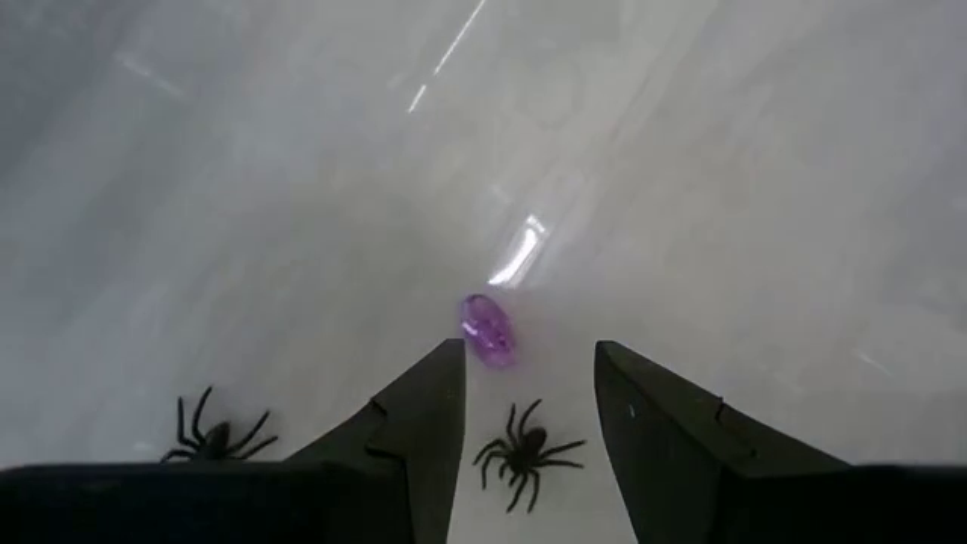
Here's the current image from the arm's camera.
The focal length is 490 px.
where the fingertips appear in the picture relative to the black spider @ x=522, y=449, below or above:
above
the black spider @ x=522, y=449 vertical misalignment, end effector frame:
5 cm down
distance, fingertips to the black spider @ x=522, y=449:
6 cm
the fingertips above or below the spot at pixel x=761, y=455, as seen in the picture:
above
